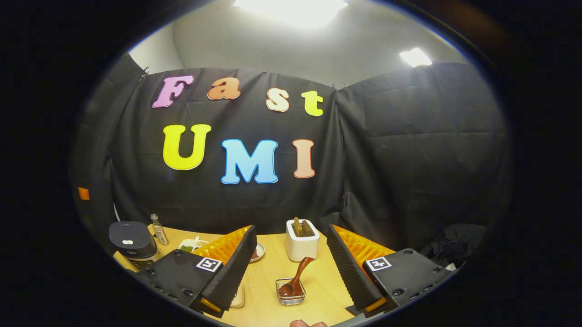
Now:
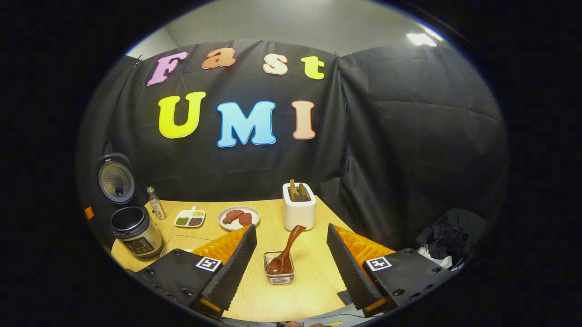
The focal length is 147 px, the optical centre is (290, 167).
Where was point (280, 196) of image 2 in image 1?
[283, 231]
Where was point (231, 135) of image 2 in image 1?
[235, 172]
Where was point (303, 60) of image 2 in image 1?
[303, 95]
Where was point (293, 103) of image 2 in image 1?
[294, 142]
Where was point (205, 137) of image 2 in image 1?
[209, 172]
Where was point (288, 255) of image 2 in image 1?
[298, 281]
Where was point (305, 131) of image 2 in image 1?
[305, 169]
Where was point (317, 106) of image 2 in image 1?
[316, 144]
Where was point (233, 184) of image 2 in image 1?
[236, 218]
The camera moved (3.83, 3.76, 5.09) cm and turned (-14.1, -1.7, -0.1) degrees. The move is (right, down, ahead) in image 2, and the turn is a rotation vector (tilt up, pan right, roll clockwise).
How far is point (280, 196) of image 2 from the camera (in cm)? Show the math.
In image 1: (283, 231)
Lens distortion: too large to triangulate
Estimated depth: about 104.5 cm
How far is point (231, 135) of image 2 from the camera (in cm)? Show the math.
In image 1: (235, 172)
Lens distortion: too large to triangulate
Estimated depth: about 81.6 cm
